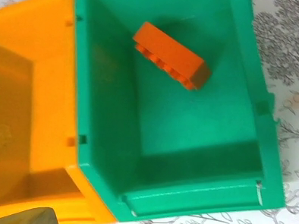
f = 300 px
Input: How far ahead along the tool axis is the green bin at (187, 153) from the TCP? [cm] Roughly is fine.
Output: 14 centimetres ahead.
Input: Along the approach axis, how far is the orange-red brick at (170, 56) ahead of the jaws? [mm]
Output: Estimated 157 millimetres.
